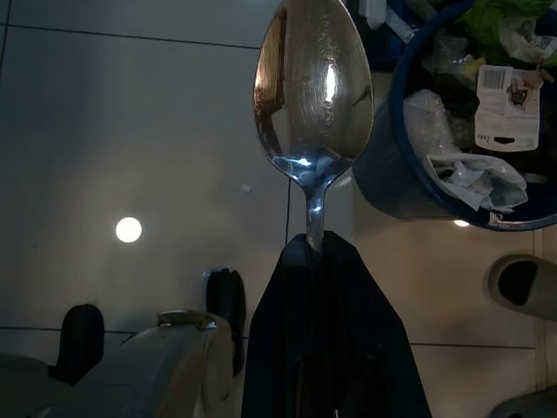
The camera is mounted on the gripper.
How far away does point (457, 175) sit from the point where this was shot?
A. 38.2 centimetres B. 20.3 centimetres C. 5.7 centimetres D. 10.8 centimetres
A
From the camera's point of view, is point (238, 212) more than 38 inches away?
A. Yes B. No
B
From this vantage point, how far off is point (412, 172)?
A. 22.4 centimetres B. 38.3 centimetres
B
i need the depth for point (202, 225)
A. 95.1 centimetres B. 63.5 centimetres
B
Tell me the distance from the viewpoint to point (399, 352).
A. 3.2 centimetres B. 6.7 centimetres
B
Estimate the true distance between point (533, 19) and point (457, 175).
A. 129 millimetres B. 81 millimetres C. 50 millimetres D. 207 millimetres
D
